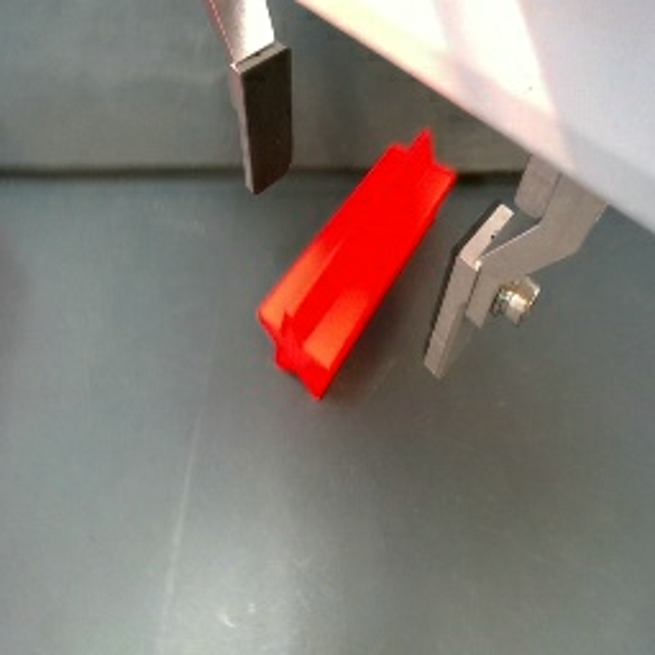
[request] the spot at x=605, y=228 or the spot at x=108, y=392 nearer to camera
Answer in a sentence.
[reply] The spot at x=108, y=392 sits closer.
[request] The spot at x=90, y=78 to the spot at x=454, y=443, how far, in centimetres? Tell me briefly.
[reply] Just about 23.2 cm.
[request] In the actual world, the spot at x=605, y=228 is how far from the spot at x=42, y=495, in centimetres? Answer in a sentence.
[reply] That's roughly 26.2 cm.
[request] Camera-to-spot at x=461, y=418 range, in centimetres? Tell me briefly.
[reply] 15.2 cm or so.
[request] Roughly how much farther back than the spot at x=369, y=617 is the spot at x=454, y=443, in centimetres? Tell me briefly.
[reply] Something like 2.6 cm.
[request] Depth estimate for the spot at x=90, y=78, please. Give it in centimetres. Answer in a sentence.
[reply] It's roughly 21.7 cm from the lens.
